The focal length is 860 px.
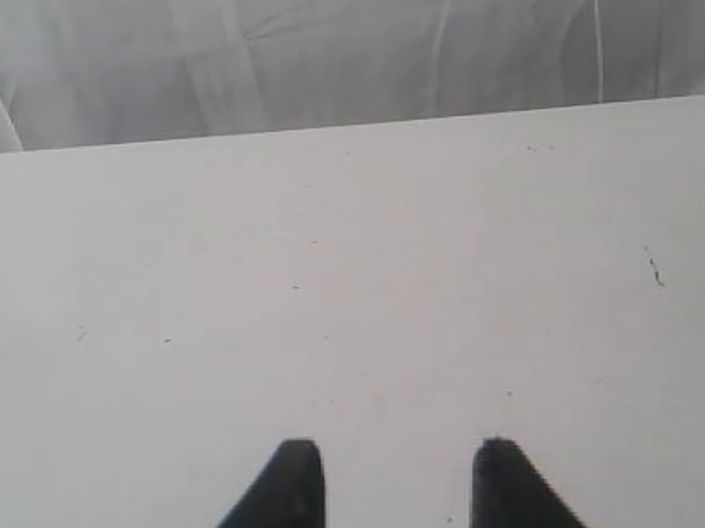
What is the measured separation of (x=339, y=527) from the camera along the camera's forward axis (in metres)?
0.354

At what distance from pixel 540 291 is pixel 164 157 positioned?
392mm

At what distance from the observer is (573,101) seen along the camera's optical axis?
80.1 cm

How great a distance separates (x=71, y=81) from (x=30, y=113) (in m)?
0.058

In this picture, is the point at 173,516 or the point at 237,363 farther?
the point at 237,363

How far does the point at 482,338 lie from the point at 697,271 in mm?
132

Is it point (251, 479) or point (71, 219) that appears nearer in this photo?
point (251, 479)

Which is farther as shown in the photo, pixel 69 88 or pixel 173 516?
pixel 69 88

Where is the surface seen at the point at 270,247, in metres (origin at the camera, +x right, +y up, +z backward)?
(-0.054, 0.011, -0.579)

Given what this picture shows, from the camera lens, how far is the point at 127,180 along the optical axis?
2.364 feet

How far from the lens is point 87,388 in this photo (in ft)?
1.531

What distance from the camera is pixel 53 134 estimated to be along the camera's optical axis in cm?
86.7

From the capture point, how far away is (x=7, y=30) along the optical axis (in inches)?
32.06

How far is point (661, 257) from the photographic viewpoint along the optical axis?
1.629 feet

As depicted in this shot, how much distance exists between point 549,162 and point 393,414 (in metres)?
0.291

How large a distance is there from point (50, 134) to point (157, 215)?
0.919ft

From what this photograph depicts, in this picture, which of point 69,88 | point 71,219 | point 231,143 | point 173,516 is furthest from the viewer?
point 69,88

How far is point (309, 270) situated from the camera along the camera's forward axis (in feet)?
1.789

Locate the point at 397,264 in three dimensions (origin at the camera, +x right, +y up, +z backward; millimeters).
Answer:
(28, -1, -533)

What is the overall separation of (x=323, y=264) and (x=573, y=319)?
166mm

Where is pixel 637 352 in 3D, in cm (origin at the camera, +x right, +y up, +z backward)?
(14.1, -4.4, -42.6)

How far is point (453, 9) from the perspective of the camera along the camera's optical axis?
0.765 meters

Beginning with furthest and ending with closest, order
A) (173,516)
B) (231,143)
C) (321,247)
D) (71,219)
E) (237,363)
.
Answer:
(231,143), (71,219), (321,247), (237,363), (173,516)
